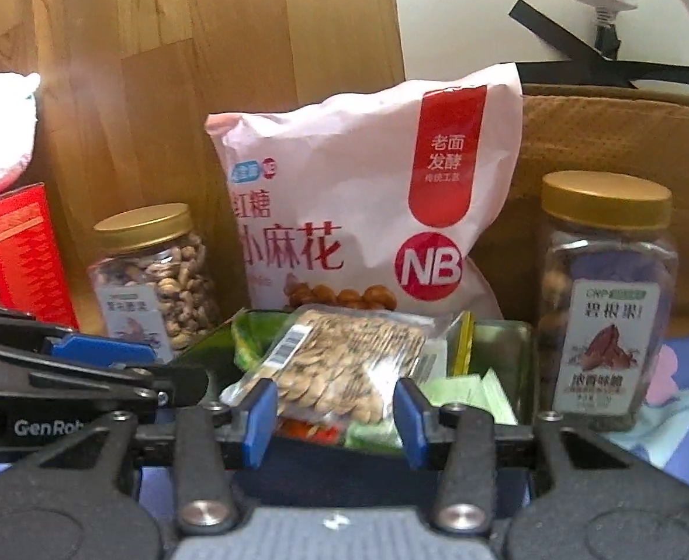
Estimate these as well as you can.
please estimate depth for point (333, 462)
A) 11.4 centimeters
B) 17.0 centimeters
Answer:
B)
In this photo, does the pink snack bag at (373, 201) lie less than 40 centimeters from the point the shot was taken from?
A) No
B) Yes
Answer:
B)
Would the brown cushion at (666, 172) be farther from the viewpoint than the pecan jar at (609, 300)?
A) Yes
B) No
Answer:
A)
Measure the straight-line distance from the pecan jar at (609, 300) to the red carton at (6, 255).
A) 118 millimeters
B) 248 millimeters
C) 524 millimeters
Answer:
C)
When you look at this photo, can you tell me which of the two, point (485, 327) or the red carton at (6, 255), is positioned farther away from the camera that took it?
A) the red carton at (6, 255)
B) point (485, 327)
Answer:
A)
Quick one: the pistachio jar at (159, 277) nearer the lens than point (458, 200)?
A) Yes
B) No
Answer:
B)
